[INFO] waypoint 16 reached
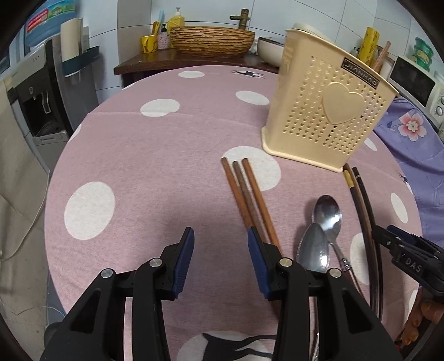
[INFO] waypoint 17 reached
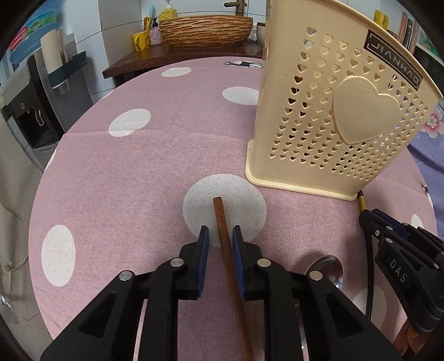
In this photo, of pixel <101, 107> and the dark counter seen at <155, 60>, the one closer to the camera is pixel <101, 107>.
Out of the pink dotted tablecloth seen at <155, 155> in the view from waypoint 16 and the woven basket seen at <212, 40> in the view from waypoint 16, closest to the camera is the pink dotted tablecloth.
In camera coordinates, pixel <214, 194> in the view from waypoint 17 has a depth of 15.0 cm.
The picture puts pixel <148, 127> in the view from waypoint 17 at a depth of 20.1 cm.
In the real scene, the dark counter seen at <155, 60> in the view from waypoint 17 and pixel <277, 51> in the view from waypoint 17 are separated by 58.9 cm, point to point.
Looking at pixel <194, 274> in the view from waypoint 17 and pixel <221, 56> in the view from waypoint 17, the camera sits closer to pixel <194, 274> in the view from waypoint 17.
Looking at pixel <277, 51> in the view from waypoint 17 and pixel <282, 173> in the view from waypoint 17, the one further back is pixel <282, 173> in the view from waypoint 17.
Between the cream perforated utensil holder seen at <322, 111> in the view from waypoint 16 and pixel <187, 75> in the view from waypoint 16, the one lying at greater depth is pixel <187, 75> in the view from waypoint 16.
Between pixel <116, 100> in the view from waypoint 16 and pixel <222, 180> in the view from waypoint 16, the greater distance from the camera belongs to pixel <116, 100> in the view from waypoint 16.
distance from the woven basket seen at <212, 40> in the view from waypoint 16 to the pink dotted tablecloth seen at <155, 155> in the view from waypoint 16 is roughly 57.9 cm
